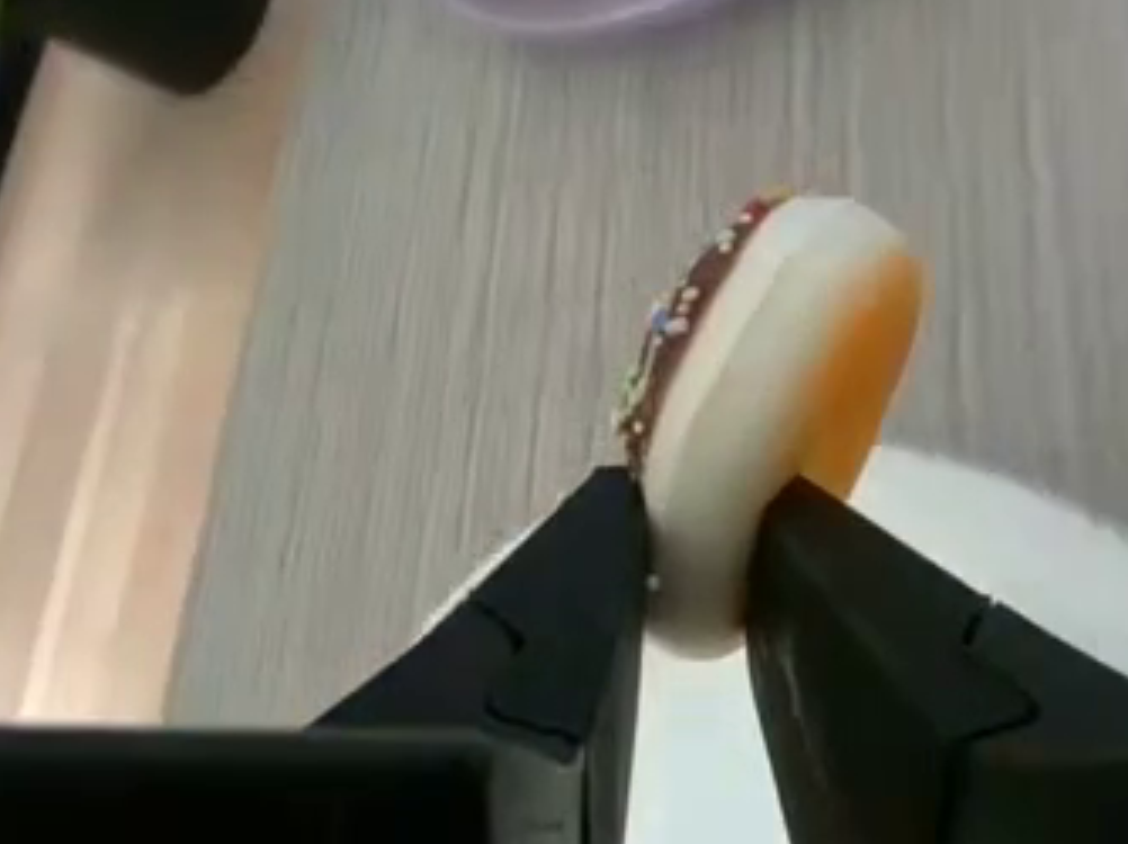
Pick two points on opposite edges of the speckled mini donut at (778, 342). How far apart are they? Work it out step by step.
Real size: about 4.3 cm
Edges: (660, 636), (835, 200)
Apparent size = sqrt((835 - 660)^2 + (636 - 200)^2) = 470 px
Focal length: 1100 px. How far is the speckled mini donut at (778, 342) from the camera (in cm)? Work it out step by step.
Depth = focal length * real size / apparent size = 1100 * 4.3 / 470 = 10.1 cm
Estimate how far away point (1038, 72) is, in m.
0.20
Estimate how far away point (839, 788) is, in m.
0.07
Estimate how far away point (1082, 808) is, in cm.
4.4
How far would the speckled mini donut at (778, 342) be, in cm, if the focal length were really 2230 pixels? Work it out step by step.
Depth = focal length * real size / apparent size = 2230 * 4.3 / 470 = 20.4 cm
